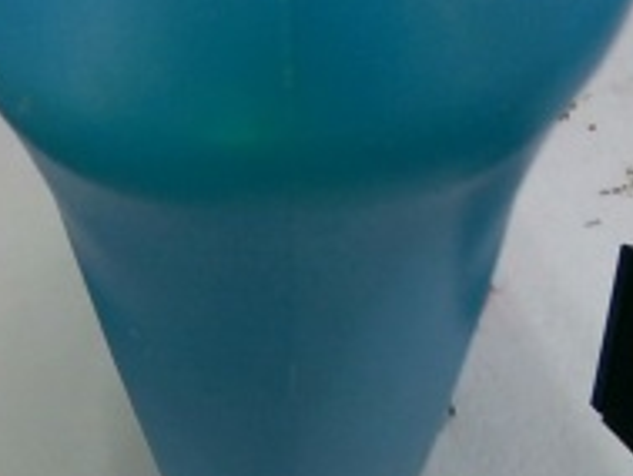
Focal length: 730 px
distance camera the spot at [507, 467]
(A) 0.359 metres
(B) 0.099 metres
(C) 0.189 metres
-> C
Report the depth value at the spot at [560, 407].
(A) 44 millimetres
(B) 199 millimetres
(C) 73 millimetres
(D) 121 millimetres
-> B
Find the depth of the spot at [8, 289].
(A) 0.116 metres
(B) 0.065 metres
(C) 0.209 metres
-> C
